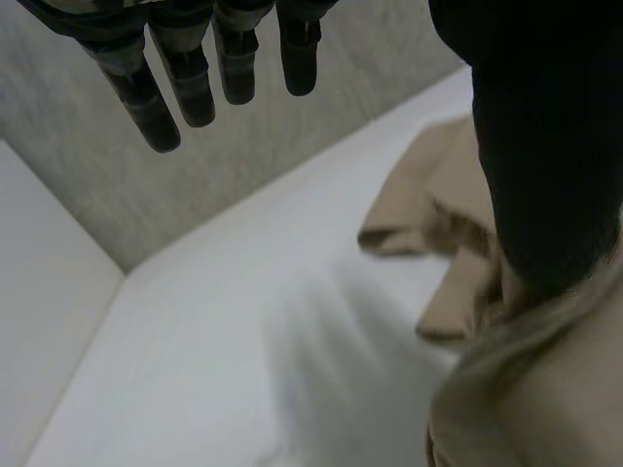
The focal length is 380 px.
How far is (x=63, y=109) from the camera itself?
2.067ft

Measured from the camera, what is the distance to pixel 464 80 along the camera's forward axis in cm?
65.7

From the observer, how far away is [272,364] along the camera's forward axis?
281mm

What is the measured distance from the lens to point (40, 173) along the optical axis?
2.153ft

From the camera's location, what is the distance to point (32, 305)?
47.9 centimetres

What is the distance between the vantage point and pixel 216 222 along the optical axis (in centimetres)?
70.2

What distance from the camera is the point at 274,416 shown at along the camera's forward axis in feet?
0.778

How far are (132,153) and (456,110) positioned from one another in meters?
0.542

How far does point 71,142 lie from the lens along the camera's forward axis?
65.0 centimetres

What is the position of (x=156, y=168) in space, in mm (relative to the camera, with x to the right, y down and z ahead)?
(-285, -124, 694)

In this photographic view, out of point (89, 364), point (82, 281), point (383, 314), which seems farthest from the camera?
point (82, 281)

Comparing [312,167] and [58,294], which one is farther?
[312,167]

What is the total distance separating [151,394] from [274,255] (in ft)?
0.614

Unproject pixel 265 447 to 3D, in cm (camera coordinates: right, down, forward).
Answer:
(-2.8, 12.3, 22.2)

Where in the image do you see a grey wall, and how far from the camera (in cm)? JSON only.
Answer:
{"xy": [224, 146], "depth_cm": 70.4}

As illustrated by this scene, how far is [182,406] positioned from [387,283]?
184mm

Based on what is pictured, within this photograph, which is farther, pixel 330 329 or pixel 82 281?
pixel 82 281

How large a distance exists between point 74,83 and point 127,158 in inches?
5.46
